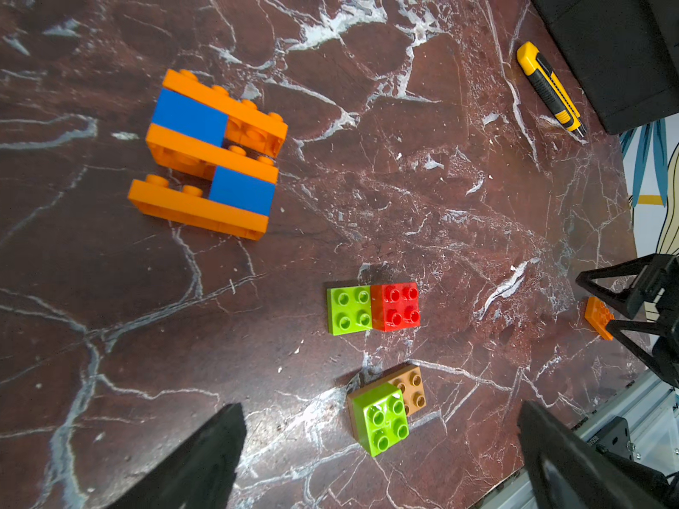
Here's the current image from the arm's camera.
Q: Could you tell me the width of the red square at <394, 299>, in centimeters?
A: 3.6
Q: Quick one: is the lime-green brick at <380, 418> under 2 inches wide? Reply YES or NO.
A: YES
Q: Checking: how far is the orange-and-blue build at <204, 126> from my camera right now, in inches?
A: 6.1
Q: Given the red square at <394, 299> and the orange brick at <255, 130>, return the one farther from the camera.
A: red square
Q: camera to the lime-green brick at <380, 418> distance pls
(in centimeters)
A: 19.4
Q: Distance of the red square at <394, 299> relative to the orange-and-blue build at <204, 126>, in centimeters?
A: 15.3
